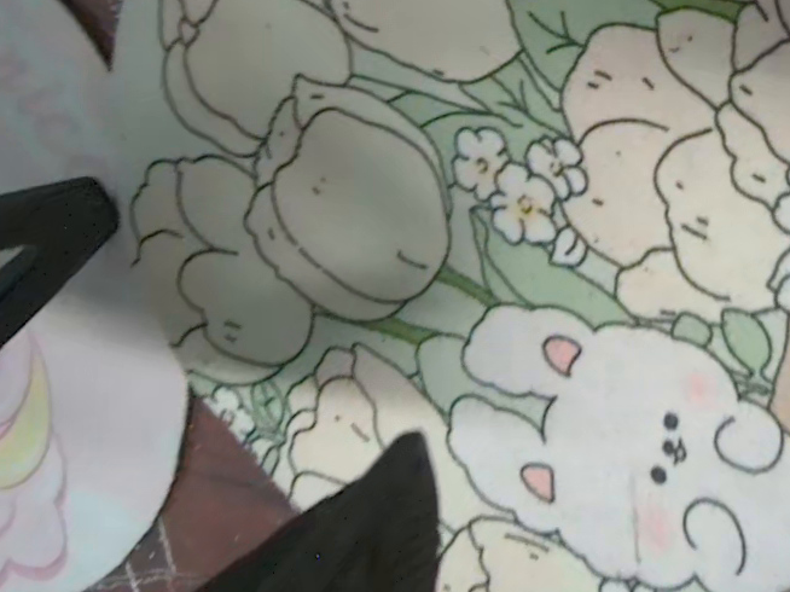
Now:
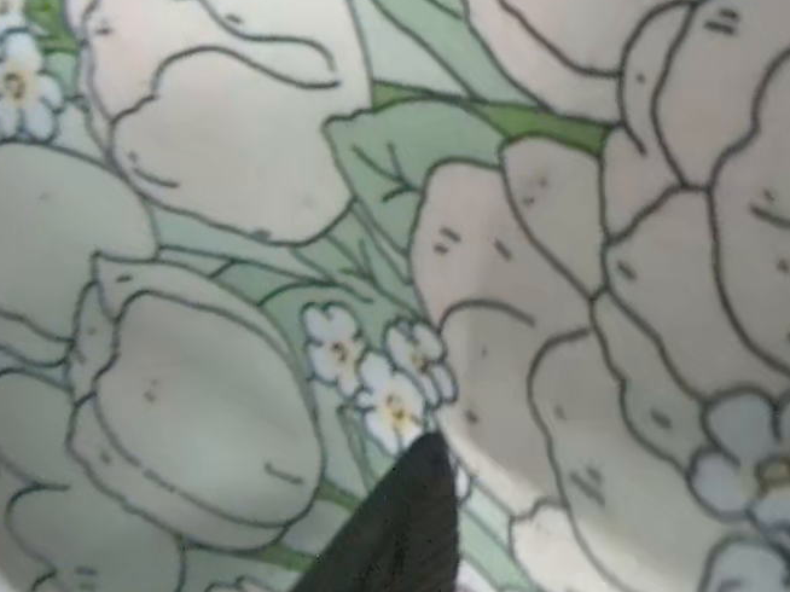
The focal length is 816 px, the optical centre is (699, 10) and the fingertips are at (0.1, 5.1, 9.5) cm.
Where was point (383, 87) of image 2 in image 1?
out of view
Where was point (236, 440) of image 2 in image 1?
[376, 231]
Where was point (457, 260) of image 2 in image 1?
[606, 91]
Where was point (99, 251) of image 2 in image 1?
[301, 74]
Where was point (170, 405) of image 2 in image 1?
[331, 198]
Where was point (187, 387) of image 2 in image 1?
[347, 186]
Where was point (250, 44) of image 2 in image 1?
out of view
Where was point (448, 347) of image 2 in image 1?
[585, 154]
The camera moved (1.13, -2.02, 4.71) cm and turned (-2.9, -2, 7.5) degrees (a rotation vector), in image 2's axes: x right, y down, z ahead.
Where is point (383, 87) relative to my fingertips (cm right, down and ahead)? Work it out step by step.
Match in image 1: out of view, so can't triangulate
Depth ≈ 9.3 cm
Right of the camera = (x - centre x) × depth / focal length = (383 - 699) × 9.3 / 816 = -3.6 cm
Down from the camera = (y - centre y) × depth / focal length = (87 - 10) × 9.3 / 816 = 0.9 cm
Offset = (right, down, depth) - fingertips = (-3.6, 0.9, 9.3) - (0.1, 5.1, 9.5) = (-3.7, -4.2, -0.2) cm
Would the fingertips close on that exact spot? no
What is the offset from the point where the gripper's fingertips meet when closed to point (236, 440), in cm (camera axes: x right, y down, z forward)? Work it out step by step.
Match in image 1: (376, 231)
Lens distortion: small
With the camera's turn undone = (376, 231) rotated by (2.9, 2, -7.5) degrees = (440, 222)
Disparity in y = 222 - 440 = -218 px
Pixels from centre = 222 - 10 = 212 px
Depth = (focal length × move down - pixels from centre × move ahead) / disparity = (816 × (-2.02) - 212 × 4.71) / (-218) = (-1648.32 - 998.52) / (-218) = -2646.84 / (-218) = 12.1 cm
Right of the camera ≈ -6.8 cm
Down from the camera ≈ 6.0 cm
Offset = (right, down, depth) - fingertips = (-6.8, 6.0, 12.1) - (0.1, 5.1, 9.5) = (-6.9, 0.9, 2.6) cm
Would the fingertips close on that exact spot? no
